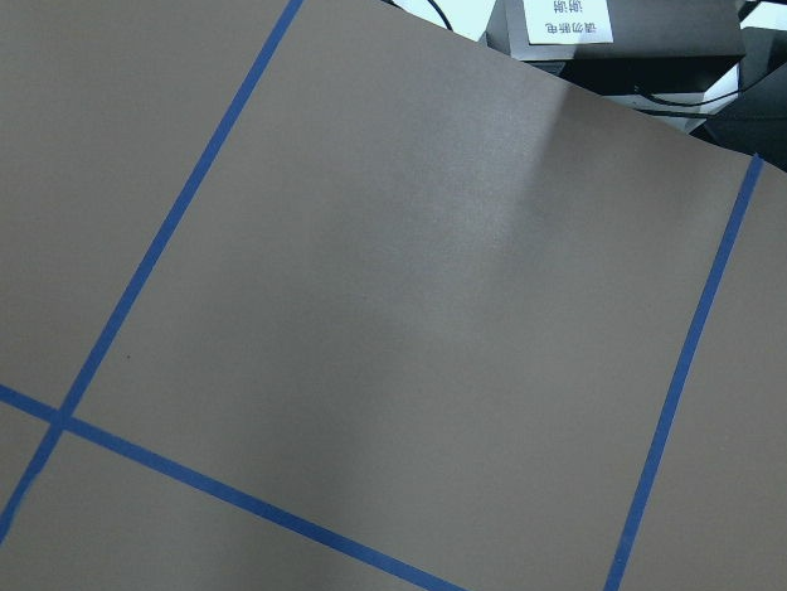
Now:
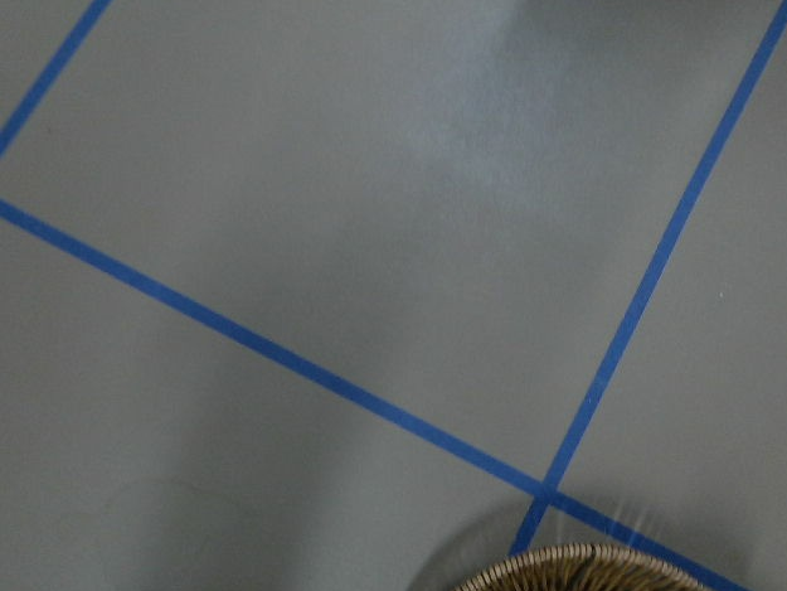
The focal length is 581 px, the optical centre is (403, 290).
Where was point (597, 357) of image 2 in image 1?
[621, 516]
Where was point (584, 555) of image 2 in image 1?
out of view
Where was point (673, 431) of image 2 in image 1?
[695, 578]
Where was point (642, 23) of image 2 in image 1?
[627, 211]
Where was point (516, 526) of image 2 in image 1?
out of view
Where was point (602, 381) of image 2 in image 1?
[628, 538]
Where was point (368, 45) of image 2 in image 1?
[395, 256]
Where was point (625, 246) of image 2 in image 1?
[634, 412]
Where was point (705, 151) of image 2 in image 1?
[694, 320]
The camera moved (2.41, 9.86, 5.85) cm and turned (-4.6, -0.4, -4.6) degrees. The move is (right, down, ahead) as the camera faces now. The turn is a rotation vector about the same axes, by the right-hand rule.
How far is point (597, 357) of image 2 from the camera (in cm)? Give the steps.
In image 1: (621, 516)
Lens distortion: small
With the camera's turn undone = (621, 516) rotated by (4.6, 0.4, 4.6) degrees = (603, 481)
Parallax in y = 481 − 357 = 124 px
Pixels from centre = 481 − 290 = 191 px
Depth = (focal length × move down − pixels from centre × move ahead) ÷ parallax = (581 × 9.86 − 191 × 5.85) ÷ 124 = (5728.66 − 1117.35) ÷ 124 = 4611.31 ÷ 124 = 37.2 cm
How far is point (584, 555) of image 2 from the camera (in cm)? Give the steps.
In image 1: out of view, so can't triangulate
Estimated depth ≈ 31.8 cm
